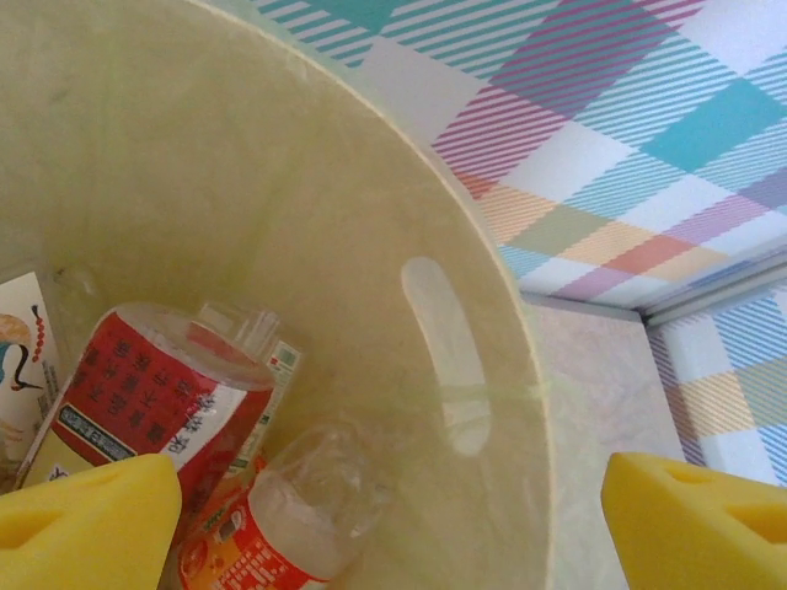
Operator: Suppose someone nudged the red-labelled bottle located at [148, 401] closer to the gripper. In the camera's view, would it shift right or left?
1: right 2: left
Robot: 1
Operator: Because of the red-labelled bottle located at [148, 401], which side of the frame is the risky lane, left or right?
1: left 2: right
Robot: 1
